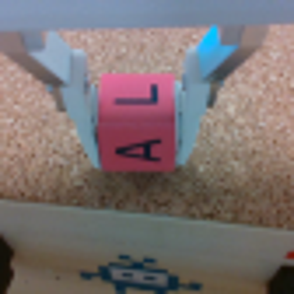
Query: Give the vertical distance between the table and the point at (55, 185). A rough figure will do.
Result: 0 cm
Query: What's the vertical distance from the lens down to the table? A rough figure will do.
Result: 17 cm
